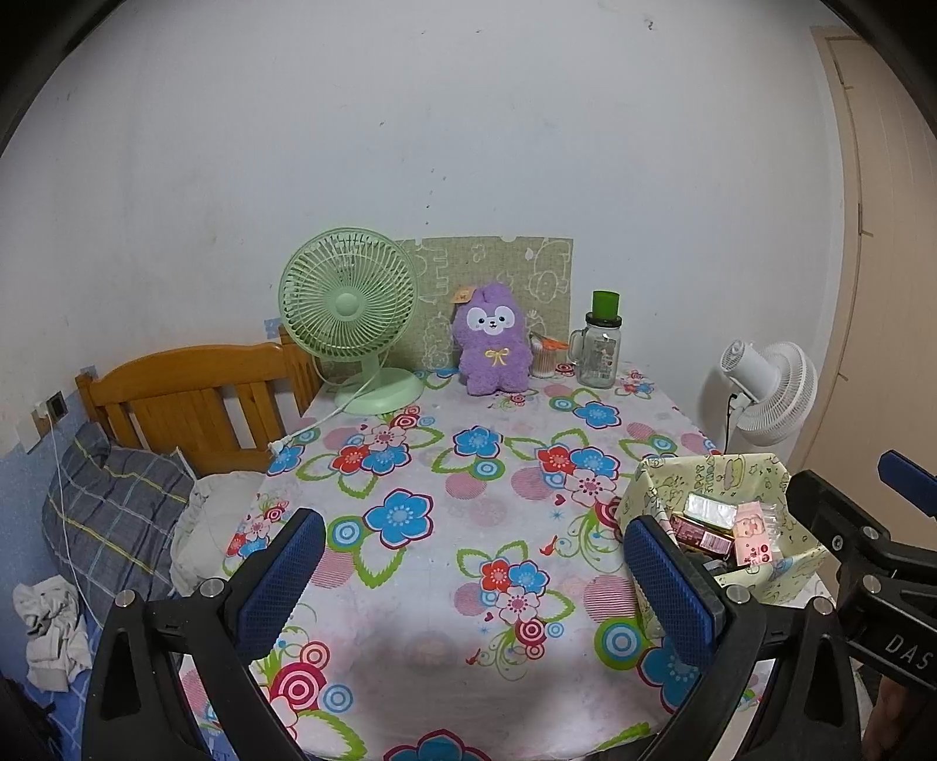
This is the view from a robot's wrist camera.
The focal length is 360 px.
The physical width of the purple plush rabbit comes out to 12.6 cm.
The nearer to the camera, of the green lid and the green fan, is the green fan.
